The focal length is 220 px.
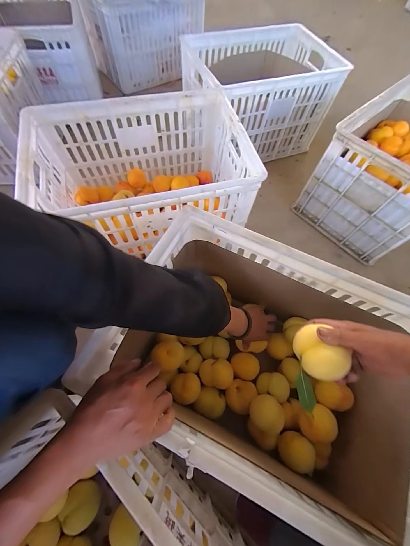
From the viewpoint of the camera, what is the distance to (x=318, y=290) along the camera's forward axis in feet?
1.419

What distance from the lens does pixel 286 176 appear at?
0.924 meters

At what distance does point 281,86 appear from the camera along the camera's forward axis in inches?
27.25

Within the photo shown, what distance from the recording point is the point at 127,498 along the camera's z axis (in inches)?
9.43

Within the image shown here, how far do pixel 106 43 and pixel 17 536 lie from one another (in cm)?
154.1

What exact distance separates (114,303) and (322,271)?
0.342 m

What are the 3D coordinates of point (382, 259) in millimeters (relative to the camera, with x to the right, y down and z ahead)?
(609, -46, 756)

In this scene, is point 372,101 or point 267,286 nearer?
point 267,286

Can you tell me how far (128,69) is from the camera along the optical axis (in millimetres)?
1064

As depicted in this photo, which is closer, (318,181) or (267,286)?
(267,286)

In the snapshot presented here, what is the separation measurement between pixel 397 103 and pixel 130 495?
3.979 feet

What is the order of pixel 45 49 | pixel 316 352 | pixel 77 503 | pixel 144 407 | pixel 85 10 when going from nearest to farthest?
pixel 144 407 < pixel 316 352 < pixel 77 503 < pixel 45 49 < pixel 85 10

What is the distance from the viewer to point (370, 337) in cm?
28.8

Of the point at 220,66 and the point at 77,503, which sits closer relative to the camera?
the point at 77,503

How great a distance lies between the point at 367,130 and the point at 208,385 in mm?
1016

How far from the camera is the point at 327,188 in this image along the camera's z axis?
0.688m

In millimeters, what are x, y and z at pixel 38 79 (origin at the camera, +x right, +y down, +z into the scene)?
(-598, -696, 791)

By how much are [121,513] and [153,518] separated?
281 millimetres

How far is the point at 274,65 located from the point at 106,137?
744 mm

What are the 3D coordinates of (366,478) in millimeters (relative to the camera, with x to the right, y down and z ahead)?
(294, 377, 402)

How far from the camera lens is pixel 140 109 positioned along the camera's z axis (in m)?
0.577

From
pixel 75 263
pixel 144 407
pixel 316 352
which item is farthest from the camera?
pixel 316 352

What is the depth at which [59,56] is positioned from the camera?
0.786 m
